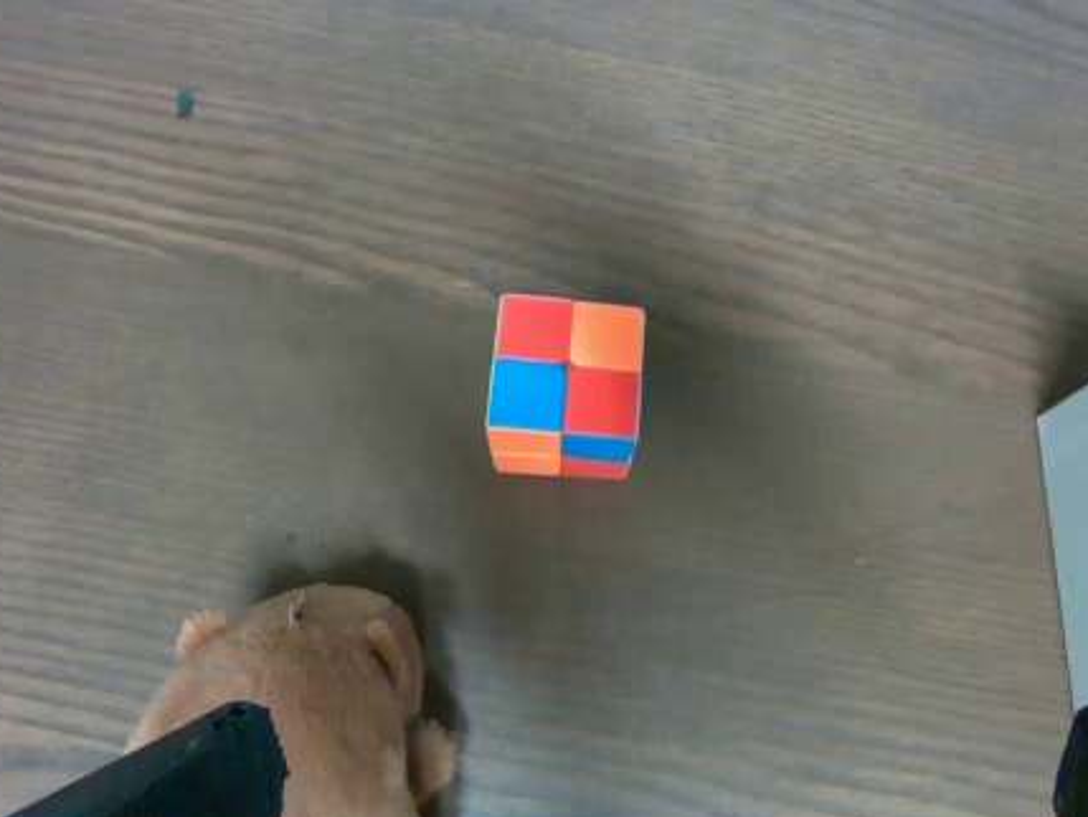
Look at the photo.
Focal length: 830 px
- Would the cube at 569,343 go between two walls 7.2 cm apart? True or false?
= true
